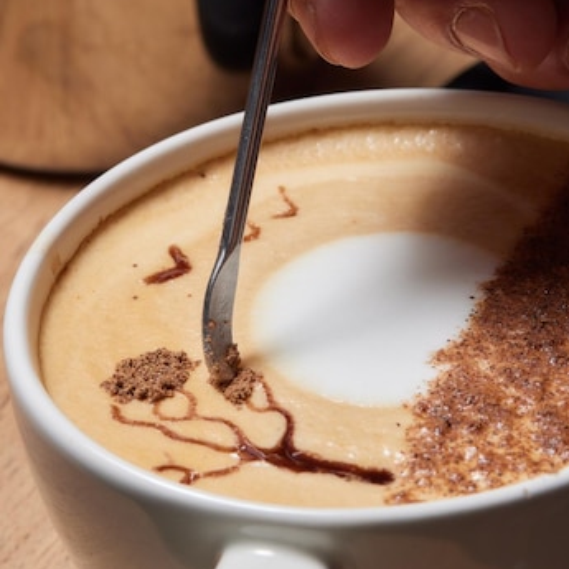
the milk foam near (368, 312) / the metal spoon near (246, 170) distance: 1 in
